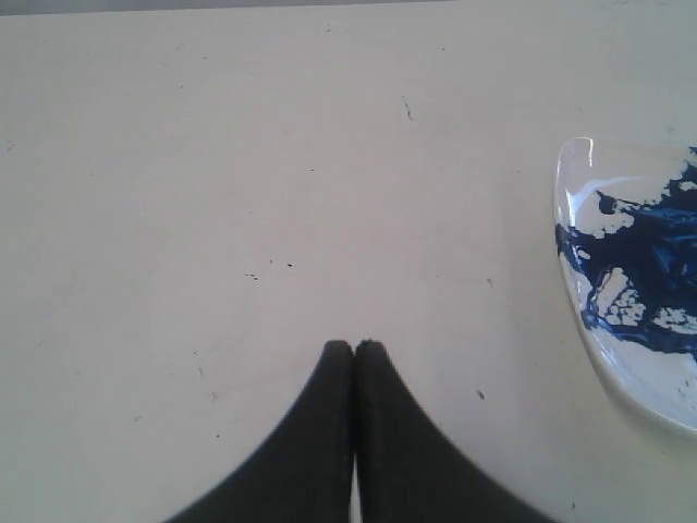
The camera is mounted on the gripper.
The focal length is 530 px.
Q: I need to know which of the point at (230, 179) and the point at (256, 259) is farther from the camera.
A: The point at (230, 179).
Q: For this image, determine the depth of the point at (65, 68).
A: About 47.9 cm.
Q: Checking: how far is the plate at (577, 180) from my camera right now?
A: About 35.8 cm.
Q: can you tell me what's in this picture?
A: a pale, speckled surface with a shiny white and dark blue dish partly in view on the right, and the dark gripper tips at the bottom.
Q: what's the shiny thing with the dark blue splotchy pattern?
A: looks like a glazed plate or dish
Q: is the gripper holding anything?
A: no, nothing that i can see
